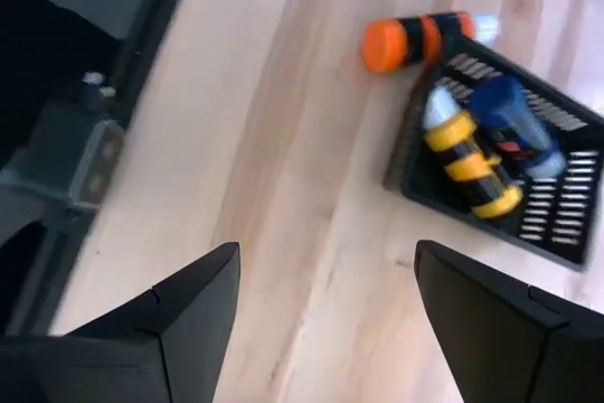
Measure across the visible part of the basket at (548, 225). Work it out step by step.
Real span ≈ 15.2 cm
Opposite edges: (408, 106), (599, 188)
Apparent span = √((599 - 408)² + (188 - 106)²) = 208 px
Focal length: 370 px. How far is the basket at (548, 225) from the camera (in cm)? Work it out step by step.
Distance from the camera = focal length · real span / apparent span = 370 · 15.2 / 208 = 27.0 cm
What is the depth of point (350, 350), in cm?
25.2
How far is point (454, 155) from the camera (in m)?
0.250
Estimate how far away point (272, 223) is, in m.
0.241
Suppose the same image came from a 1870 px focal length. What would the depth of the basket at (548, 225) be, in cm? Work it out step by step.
Distance from the camera = focal length · real span / apparent span = 1870 · 15.2 / 208 = 136.7 cm
